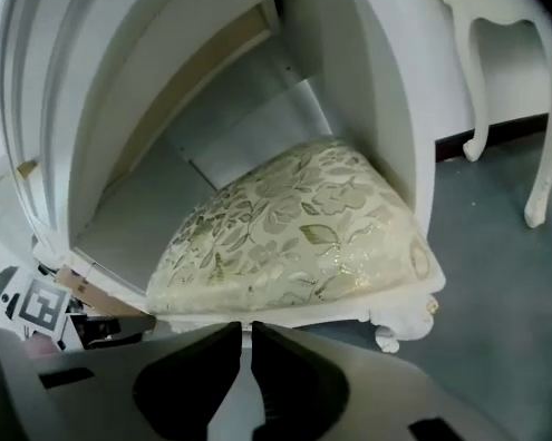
> Find the distance between the spot at <218, 120> and the spot at <216, 104>.
Options: 6.5 centimeters | 9.5 centimeters
6.5 centimeters
> What's the depth to the spot at <298, 86>?
Options: 71.8 centimeters | 35.3 centimeters | 50.4 centimeters | 102.3 centimeters
50.4 centimeters
> Estimate how far from the lens the spot at <149, 90> is.
Options: 11.4 centimeters | 5.3 centimeters
11.4 centimeters
